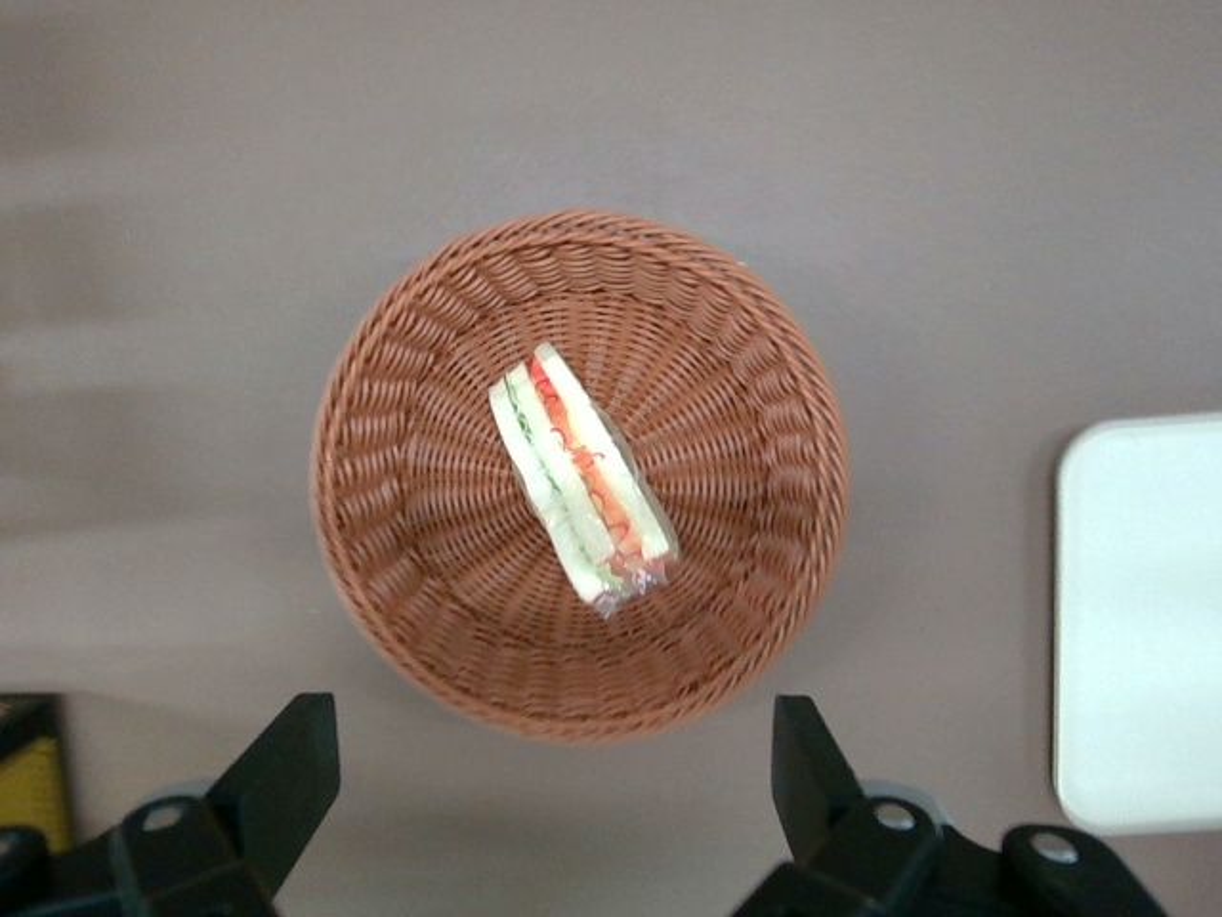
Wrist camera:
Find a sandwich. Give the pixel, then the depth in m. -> (579,480), 0.355 m
